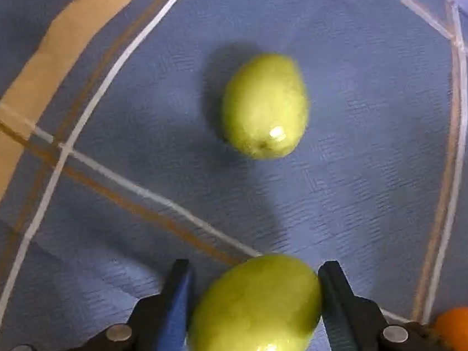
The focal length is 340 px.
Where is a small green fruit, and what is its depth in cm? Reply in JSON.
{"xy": [263, 99], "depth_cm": 12.8}
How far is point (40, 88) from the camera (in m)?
0.132
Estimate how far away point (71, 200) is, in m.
0.126
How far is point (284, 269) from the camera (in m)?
0.104
